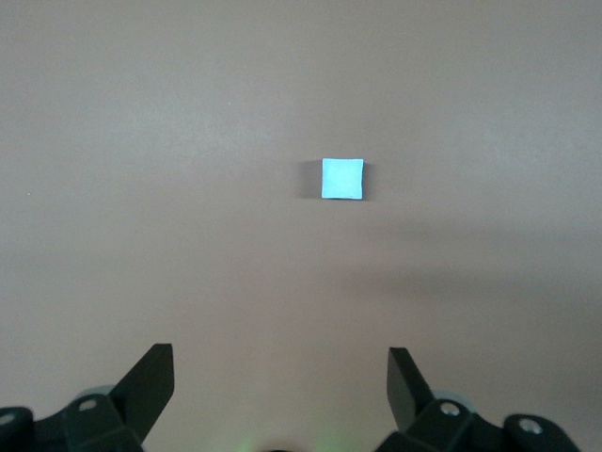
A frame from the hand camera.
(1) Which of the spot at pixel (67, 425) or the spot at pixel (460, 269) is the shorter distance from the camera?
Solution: the spot at pixel (67, 425)
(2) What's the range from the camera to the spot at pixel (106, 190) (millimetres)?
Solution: approx. 627 millimetres
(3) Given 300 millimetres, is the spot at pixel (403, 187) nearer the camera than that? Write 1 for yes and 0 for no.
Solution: 0
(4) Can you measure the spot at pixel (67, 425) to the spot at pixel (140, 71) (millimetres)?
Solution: approx. 624 millimetres
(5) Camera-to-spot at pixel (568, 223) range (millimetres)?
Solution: approx. 611 millimetres
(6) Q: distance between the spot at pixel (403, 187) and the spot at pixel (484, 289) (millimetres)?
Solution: approx. 230 millimetres
